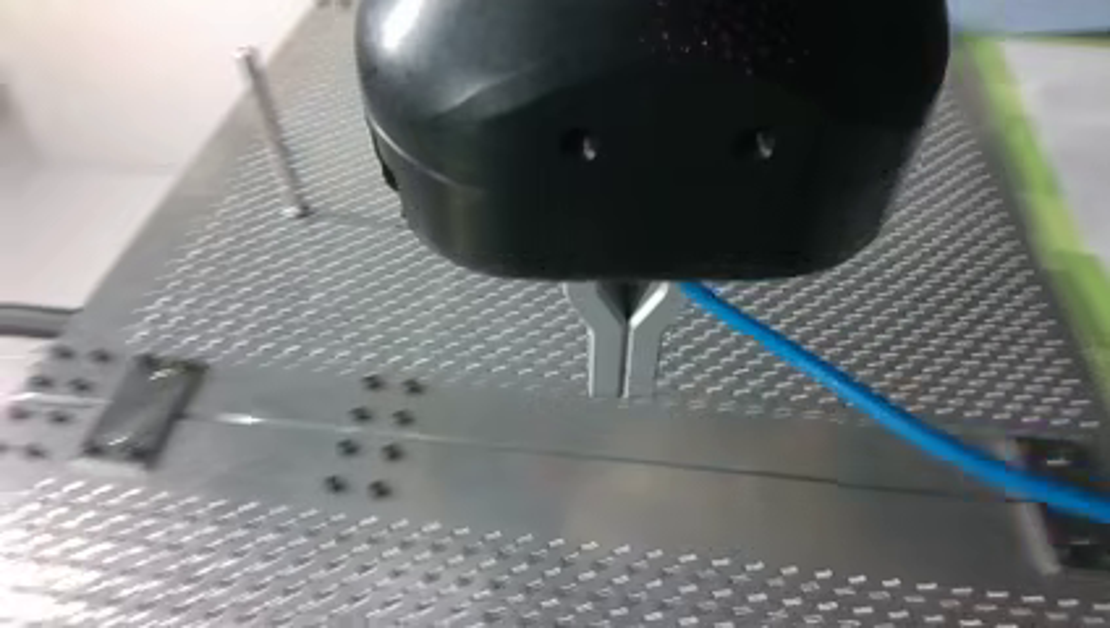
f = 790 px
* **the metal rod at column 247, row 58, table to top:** 15 cm
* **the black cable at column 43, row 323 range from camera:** 67 cm
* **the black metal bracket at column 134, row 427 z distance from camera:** 55 cm
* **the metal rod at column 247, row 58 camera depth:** 62 cm
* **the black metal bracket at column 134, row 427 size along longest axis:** 9 cm
